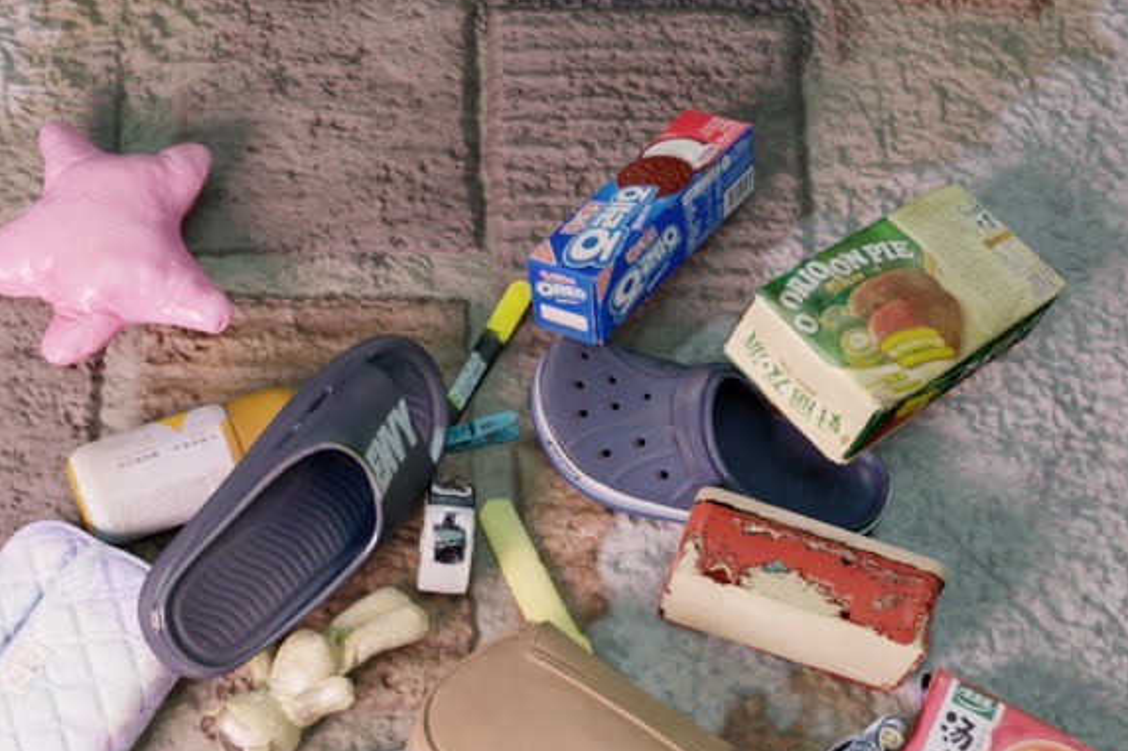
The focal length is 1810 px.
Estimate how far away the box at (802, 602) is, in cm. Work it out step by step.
Edges: (674, 553), (929, 638)
Physical size across the view ≈ 17.2 cm
Size in pixels = √((929 − 674)² + (638 − 553)²) = 269 px
Distance = focal length × physical size / size in pixels = 1810 × 17.2 / 269 = 115.7 cm
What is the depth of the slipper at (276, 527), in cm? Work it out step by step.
Edges: (437, 363), (155, 655)
Physical size across the view ≈ 25.1 cm
Size in pixels = √((437 − 155)² + (655 − 363)²) = 406 px
Distance = focal length × physical size / size in pixels = 1810 × 25.1 / 406 = 111.9 cm
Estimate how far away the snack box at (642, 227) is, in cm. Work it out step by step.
Edges: (743, 121), (538, 326)
Physical size across the view ≈ 19.7 cm
Size in pixels = √((743 − 538)² + (326 − 121)²) = 290 px
Distance = focal length × physical size / size in pixels = 1810 × 19.7 / 290 = 123.0 cm
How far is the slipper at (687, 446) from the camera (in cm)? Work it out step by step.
Edges: (530, 414), (886, 469)
Physical size across the view ≈ 23.7 cm
Size in pixels = √((886 − 530)² + (469 − 414)²) = 360 px
Distance = focal length × physical size / size in pixels = 1810 × 23.7 / 360 = 119.2 cm
